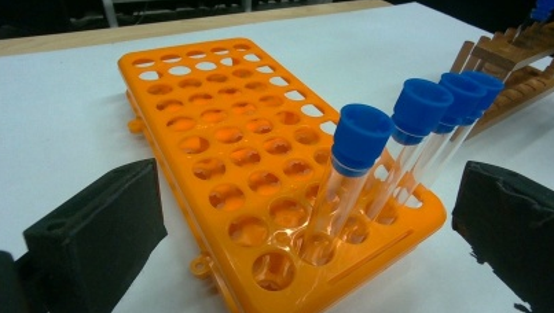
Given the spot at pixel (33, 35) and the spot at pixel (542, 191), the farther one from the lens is the spot at pixel (33, 35).
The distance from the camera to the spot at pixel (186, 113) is 20.1 cm.
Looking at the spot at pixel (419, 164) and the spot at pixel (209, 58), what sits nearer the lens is the spot at pixel (419, 164).
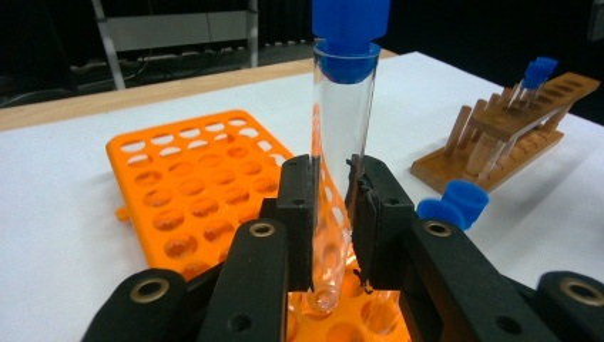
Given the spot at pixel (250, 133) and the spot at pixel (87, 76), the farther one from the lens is the spot at pixel (87, 76).
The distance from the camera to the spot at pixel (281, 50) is 241.6 cm.
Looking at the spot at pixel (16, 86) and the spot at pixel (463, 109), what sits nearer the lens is the spot at pixel (463, 109).
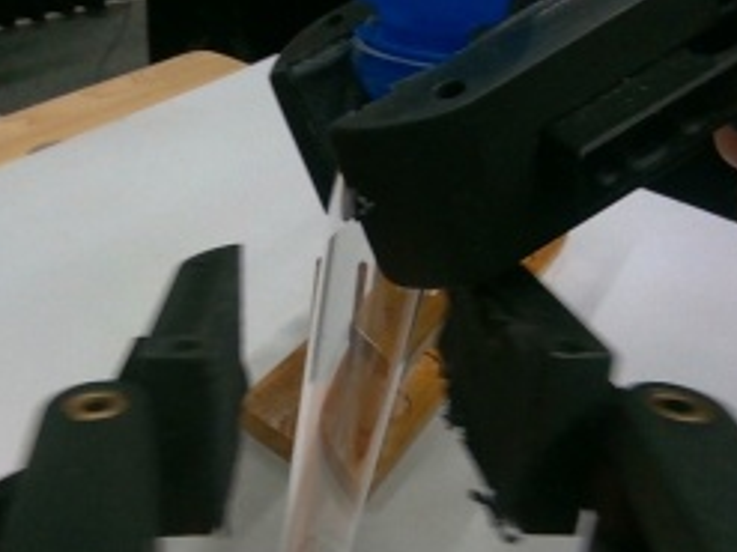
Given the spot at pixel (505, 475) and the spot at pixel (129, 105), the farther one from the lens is the spot at pixel (129, 105).
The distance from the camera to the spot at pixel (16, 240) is 35.6 cm.
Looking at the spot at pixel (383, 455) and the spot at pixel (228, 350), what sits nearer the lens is the spot at pixel (228, 350).
